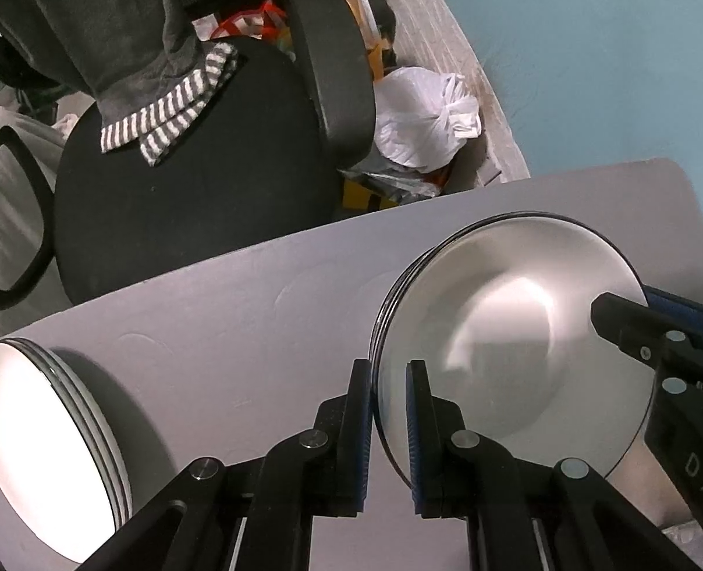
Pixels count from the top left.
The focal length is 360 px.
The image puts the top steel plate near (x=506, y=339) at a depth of 0.14 m.
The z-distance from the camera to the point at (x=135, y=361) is 0.20 m.
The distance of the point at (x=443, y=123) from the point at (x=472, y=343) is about 0.50 m.
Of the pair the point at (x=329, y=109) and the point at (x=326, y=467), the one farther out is the point at (x=329, y=109).
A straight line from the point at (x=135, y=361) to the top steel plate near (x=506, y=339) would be 0.22 m long.
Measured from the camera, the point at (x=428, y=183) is 0.67 m away.
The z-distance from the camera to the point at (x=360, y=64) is 0.27 m.
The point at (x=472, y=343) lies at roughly 0.14 m from the camera.
